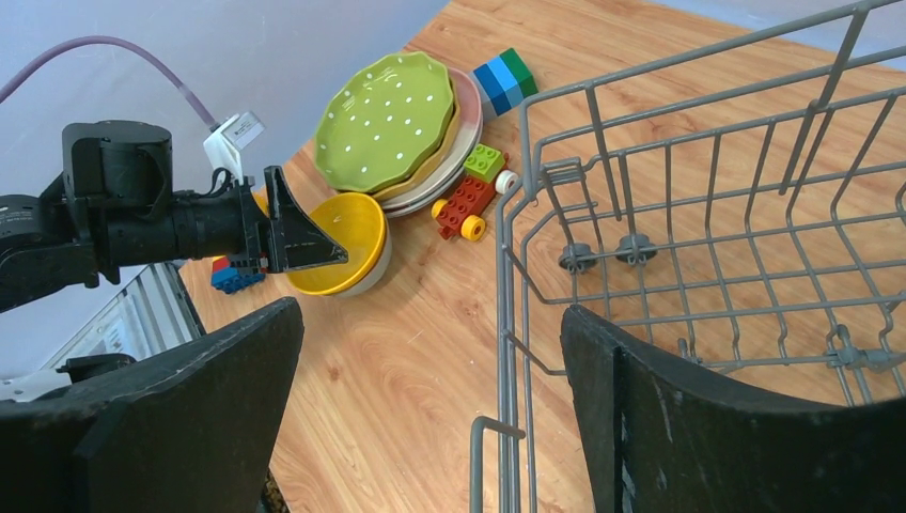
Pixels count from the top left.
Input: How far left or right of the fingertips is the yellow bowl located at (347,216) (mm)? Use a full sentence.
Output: To be in line with the yellow bowl located at (347,216), the fingertips should slide 108 millimetres left.
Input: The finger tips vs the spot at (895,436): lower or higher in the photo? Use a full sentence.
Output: In the photo, the finger tips appear higher than the spot at (895,436).
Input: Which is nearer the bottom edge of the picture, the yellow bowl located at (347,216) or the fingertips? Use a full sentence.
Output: The fingertips are closer to the bottom edge than the yellow bowl located at (347,216).
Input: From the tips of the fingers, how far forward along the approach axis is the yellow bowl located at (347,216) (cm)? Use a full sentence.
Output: Moving straight along its axis, the tool tip reaches the level of the yellow bowl located at (347,216) after 27.9 centimetres.
